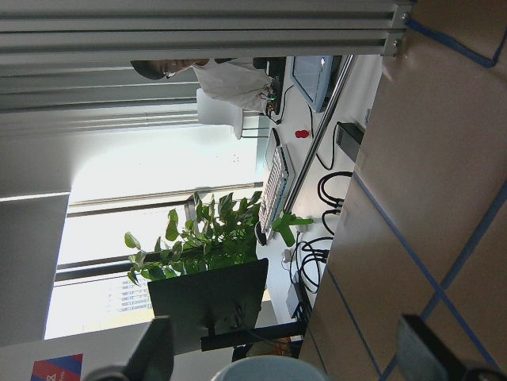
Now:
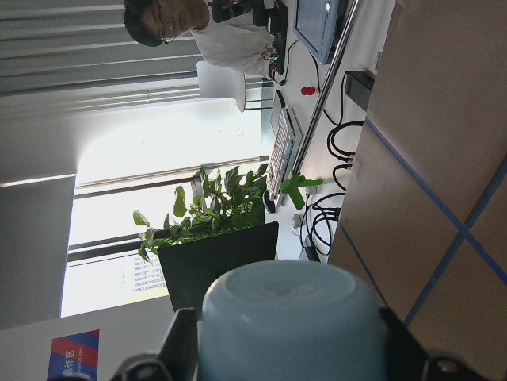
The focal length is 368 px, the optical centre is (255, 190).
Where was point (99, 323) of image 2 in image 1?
[82, 347]
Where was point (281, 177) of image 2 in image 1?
[273, 212]
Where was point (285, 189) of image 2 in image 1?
[276, 227]
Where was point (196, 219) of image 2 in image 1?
[187, 243]
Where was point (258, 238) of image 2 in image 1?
[248, 275]
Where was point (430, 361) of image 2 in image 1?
on the gripper
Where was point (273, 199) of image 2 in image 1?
[265, 232]
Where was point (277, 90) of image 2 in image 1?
[273, 128]
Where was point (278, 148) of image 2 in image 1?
[271, 183]
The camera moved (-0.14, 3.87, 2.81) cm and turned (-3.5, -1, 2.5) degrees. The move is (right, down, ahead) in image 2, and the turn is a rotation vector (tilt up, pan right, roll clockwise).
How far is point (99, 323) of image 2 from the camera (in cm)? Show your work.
Same point in image 1: (82, 347)
Lens distortion: small
With the camera's turn undone = (82, 347) rotated by (3.5, 1, -2.5) degrees = (100, 327)
Shift in y = 327 - 323 = 4 px, too small to triangulate
Depth by eye ~ 248.0 cm
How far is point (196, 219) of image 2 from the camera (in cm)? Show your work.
Same point in image 1: (187, 243)
Lens distortion: small
With the camera's turn undone = (187, 243) rotated by (3.5, 1, -2.5) degrees = (196, 223)
Shift in y = 223 - 219 = 4 px, too small to triangulate
Depth by eye ~ 308.7 cm
